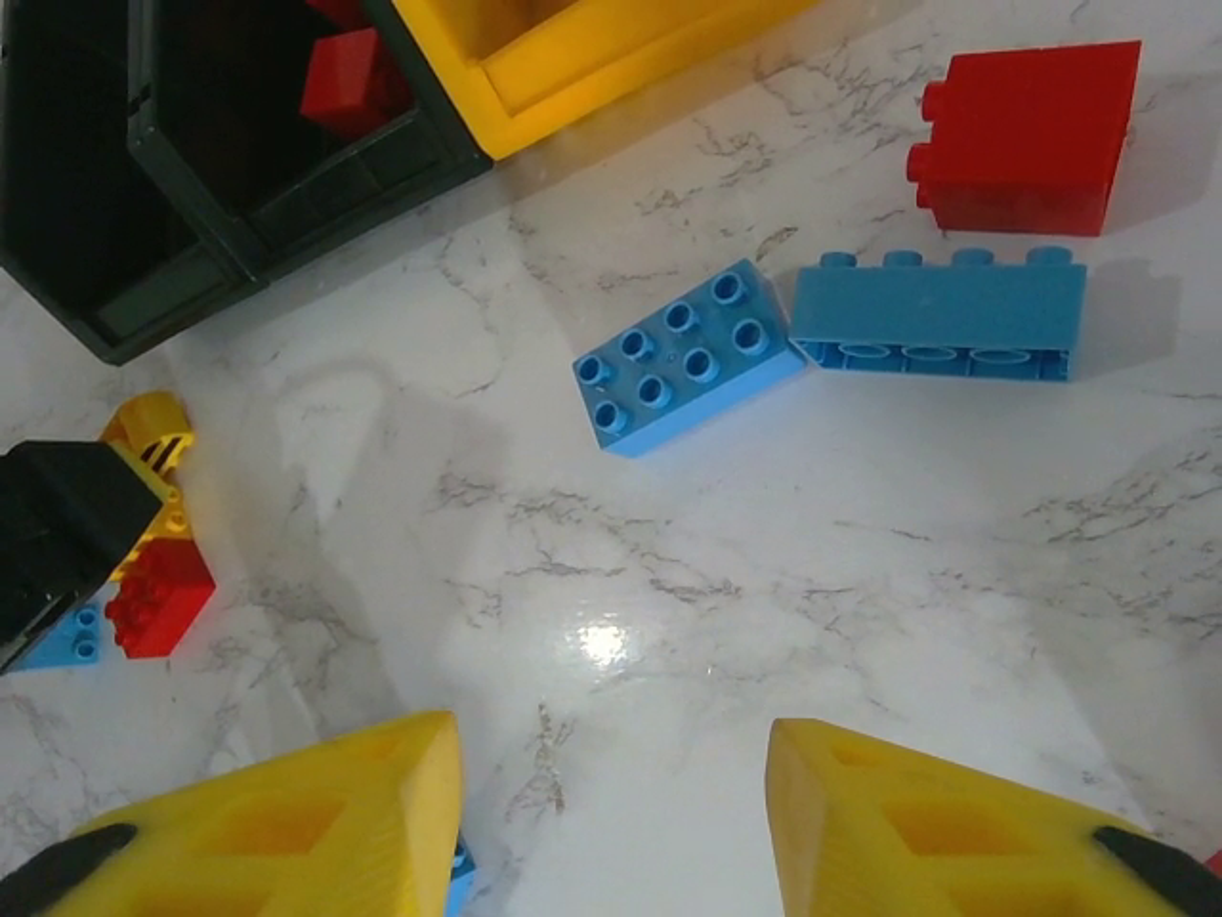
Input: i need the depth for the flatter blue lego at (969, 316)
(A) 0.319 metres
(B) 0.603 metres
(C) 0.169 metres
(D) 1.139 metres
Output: (C) 0.169 metres
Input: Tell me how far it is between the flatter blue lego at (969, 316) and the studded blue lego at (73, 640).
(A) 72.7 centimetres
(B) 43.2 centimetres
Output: (B) 43.2 centimetres
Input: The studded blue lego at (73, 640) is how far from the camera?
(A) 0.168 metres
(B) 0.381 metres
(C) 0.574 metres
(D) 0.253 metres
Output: (B) 0.381 metres
